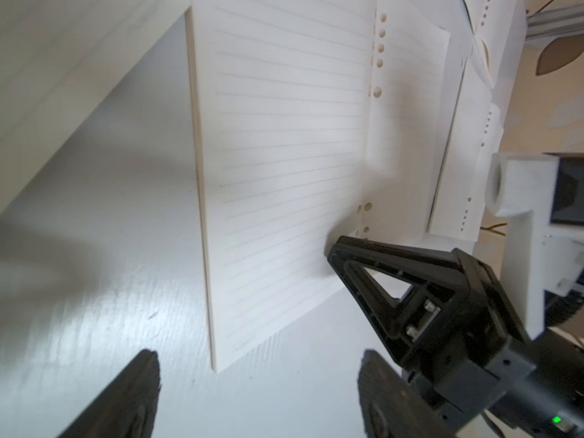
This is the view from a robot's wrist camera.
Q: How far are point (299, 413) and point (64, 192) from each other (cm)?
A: 23
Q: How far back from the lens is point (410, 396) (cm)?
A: 8
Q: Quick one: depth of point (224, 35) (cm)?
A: 12
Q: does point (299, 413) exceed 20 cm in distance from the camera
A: Yes
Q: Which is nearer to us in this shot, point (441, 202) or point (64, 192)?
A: point (64, 192)
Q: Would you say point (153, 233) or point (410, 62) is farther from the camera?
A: point (410, 62)
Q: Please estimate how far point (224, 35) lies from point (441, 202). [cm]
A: 36
